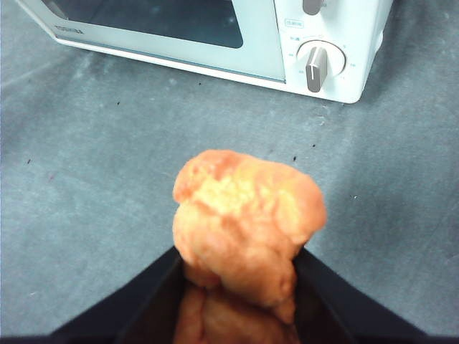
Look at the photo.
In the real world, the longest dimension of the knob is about 0.033 meters.
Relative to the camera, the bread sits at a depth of 0.103 meters.
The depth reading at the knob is 0.224 meters.
